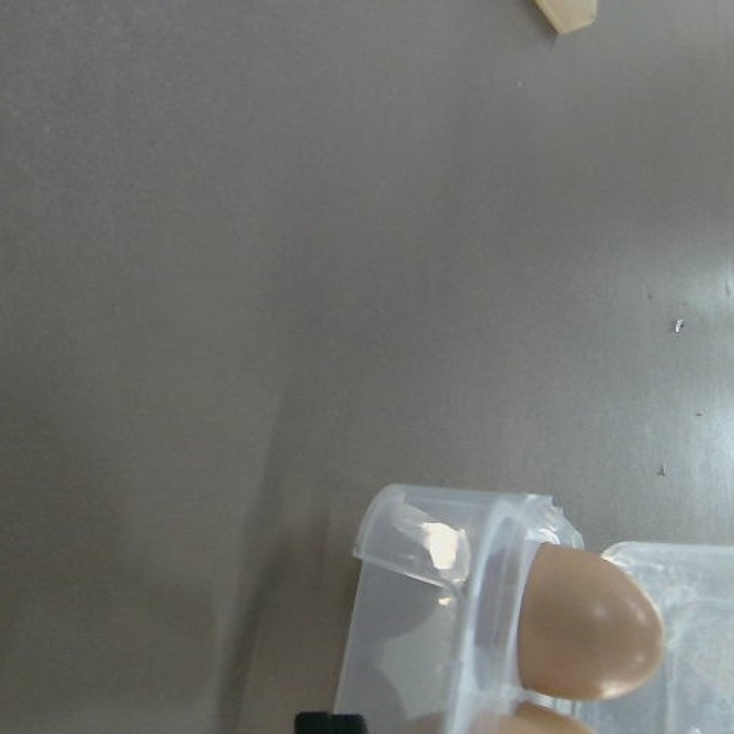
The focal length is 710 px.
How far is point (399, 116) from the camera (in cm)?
23.1
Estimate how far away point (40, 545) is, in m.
0.142
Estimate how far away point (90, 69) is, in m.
0.153
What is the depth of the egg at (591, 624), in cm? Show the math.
Actual size: about 3.6 cm
Edges: (581, 698), (601, 559)
Size in the image = sqrt((601 - 581)^2 + (698 - 559)^2) = 140 px
Depth = focal length * actual size / size in the image = 710 * 3.6 / 140 = 18.3 cm
